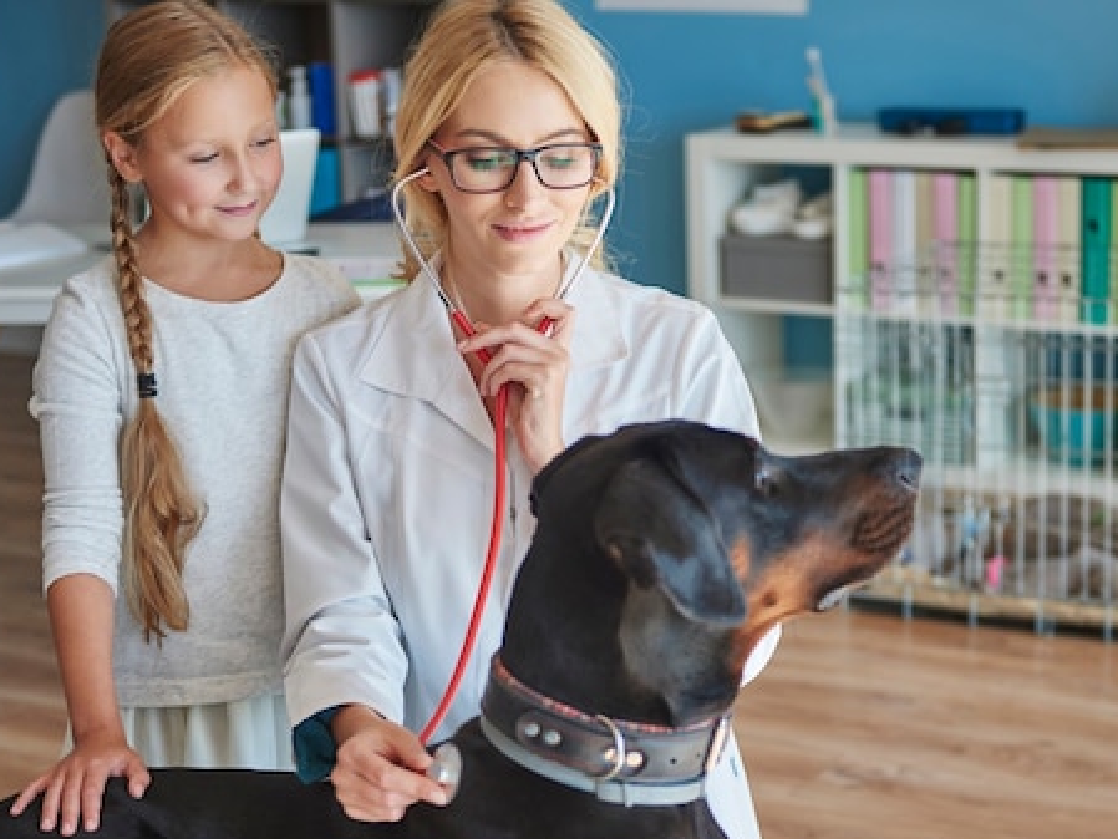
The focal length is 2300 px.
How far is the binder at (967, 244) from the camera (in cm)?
472.3
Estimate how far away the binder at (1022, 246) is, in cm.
466.8
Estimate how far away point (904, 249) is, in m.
4.805
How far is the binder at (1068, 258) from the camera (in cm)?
462.5
